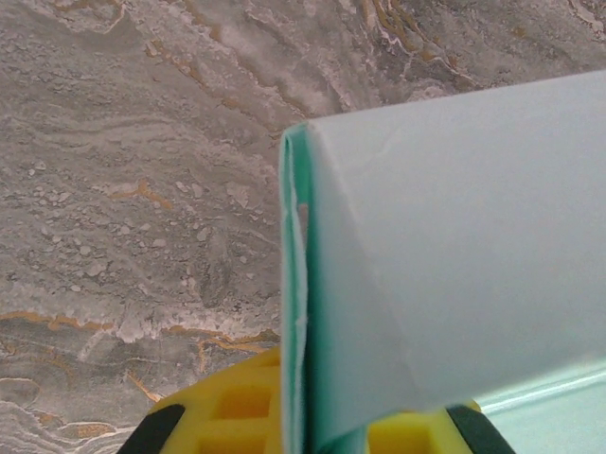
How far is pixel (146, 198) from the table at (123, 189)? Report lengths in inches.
0.3 in
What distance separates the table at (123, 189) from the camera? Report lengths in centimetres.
13.4 cm
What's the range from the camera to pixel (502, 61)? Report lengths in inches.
7.5 in
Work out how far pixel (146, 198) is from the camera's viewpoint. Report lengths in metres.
0.137 m
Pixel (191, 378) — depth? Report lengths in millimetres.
139 mm
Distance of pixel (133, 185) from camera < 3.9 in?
no
